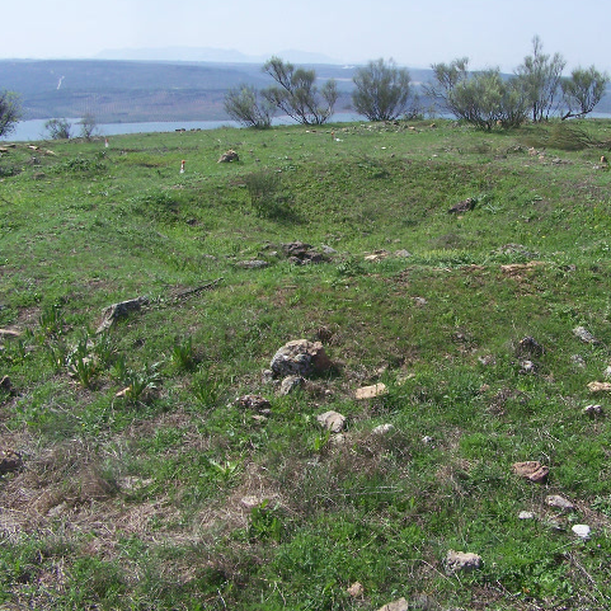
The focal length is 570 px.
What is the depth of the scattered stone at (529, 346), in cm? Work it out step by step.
Edge pixels: (515, 348), (543, 348)
Physical span ≈ 33.1 cm
Span in the image = 543 - 515 = 28 px
Distance from the camera = focal length * physical span / span in the image = 570 * 33.1 / 28 = 673.8 cm
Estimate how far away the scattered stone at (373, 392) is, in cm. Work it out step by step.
Edge pixels: (354, 396), (387, 388)
Physical span ≈ 36.5 cm
Span in the image = sqrt((387 - 354)^2 + (396 - 388)^2) = 34 px
Distance from the camera = focal length * physical span / span in the image = 570 * 36.5 / 34 = 611.9 cm
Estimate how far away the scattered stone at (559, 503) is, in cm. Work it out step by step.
Edge pixels: (545, 499), (574, 506)
Physical span ≈ 23.5 cm
Span in the image = sqrt((574 - 545)^2 + (506 - 499)^2) = 30 px
Distance from the camera = focal length * physical span / span in the image = 570 * 23.5 / 30 = 446.5 cm
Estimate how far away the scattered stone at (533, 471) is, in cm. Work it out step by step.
Edge pixels: (513, 464), (547, 477)
Physical span ≈ 31.3 cm
Span in the image = sqrt((547 - 513)^2 + (477 - 464)^2) = 36 px
Distance from the camera = focal length * physical span / span in the image = 570 * 31.3 / 36 = 495.6 cm
